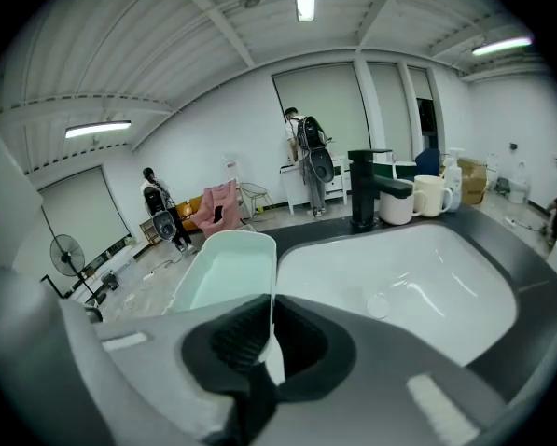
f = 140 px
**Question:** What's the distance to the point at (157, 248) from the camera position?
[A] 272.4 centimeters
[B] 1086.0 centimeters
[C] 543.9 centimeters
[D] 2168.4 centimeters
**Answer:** [A]

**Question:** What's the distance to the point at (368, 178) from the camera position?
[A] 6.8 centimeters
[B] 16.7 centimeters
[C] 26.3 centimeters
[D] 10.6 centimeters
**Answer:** [C]

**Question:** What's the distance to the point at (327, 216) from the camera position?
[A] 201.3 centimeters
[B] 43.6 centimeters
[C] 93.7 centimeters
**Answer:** [A]

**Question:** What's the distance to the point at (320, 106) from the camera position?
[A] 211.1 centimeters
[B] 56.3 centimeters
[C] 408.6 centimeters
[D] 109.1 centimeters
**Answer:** [A]

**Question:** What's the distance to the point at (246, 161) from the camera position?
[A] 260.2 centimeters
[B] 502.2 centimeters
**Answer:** [A]

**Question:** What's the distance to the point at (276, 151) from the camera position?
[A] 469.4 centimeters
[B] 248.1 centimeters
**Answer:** [B]

